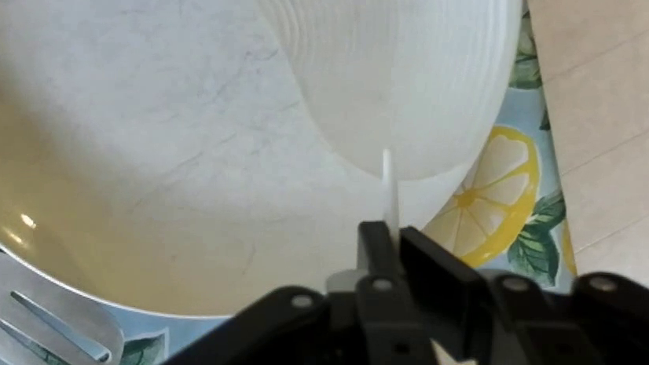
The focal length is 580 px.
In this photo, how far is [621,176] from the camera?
136.5 centimetres

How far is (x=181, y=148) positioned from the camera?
229mm

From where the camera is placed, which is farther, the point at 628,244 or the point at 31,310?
the point at 628,244

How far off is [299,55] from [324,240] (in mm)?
80

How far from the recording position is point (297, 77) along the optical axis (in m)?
0.233

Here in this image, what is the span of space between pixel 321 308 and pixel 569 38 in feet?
3.976

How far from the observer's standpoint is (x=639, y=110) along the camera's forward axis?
1.305 metres

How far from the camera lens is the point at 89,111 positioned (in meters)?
0.212

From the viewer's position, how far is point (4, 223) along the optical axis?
7.84 inches

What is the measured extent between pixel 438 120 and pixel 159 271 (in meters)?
0.132

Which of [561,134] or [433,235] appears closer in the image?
[433,235]

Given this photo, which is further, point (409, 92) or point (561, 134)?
point (561, 134)

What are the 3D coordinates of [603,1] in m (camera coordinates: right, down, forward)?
(0.548, -0.358, 1.173)

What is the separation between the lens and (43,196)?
210mm

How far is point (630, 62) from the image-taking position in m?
1.247

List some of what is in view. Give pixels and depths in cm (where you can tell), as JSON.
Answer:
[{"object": "knife", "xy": [390, 180]}, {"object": "pale plate", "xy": [141, 101], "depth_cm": 21.8}]

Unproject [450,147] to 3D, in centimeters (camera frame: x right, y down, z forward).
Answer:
(5.3, -1.5, 24.7)

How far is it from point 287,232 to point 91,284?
8.3cm
